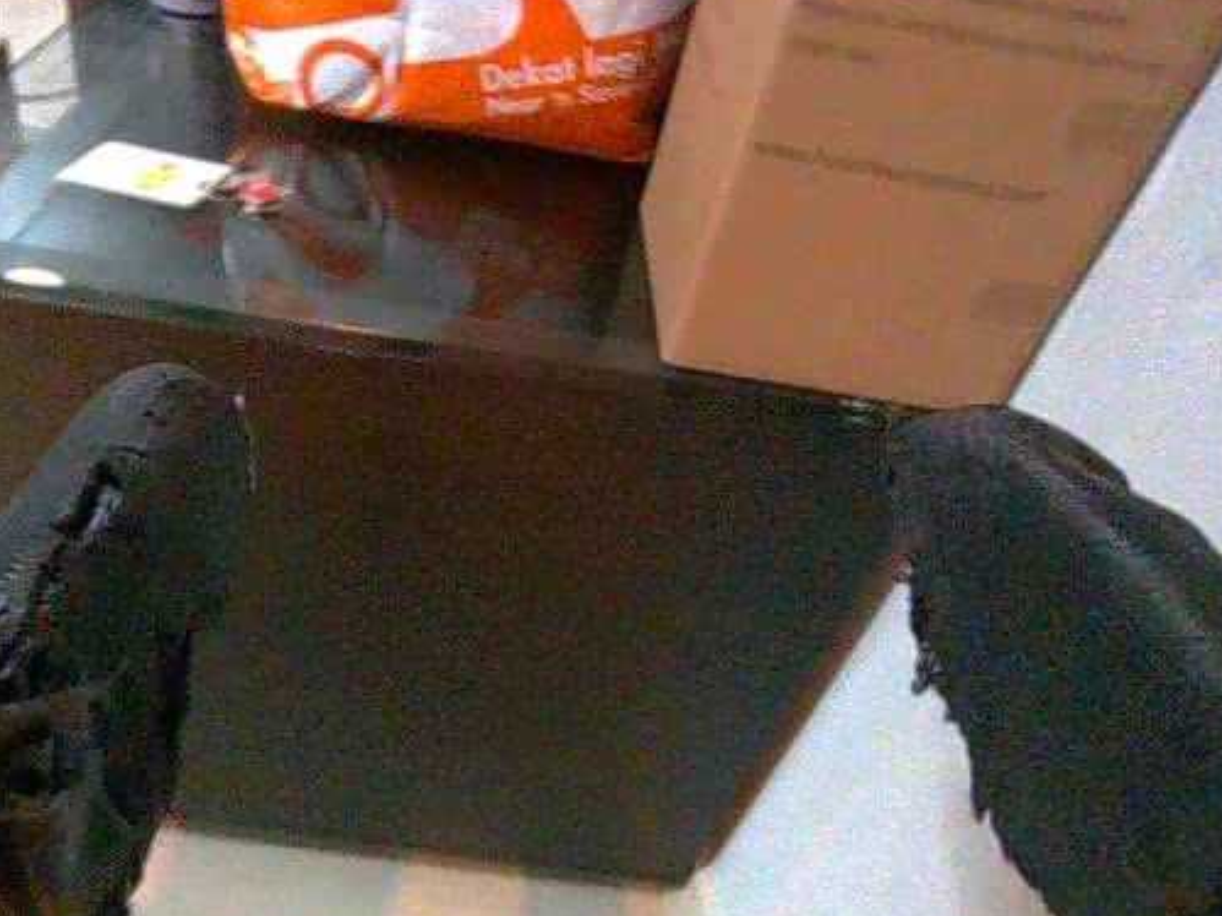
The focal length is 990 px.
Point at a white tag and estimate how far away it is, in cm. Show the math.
Position in the image: (121, 167)
Opposite edges: (78, 159), (212, 188)
Size in the image = √((212 - 78)² + (188 - 159)²) = 137 px
Physical size ≈ 7.9 cm
Depth = focal length × physical size / size in the image = 990 × 7.9 / 137 = 57.1 cm
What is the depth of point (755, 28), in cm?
38.4
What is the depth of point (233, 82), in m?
0.66
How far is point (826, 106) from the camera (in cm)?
37.6
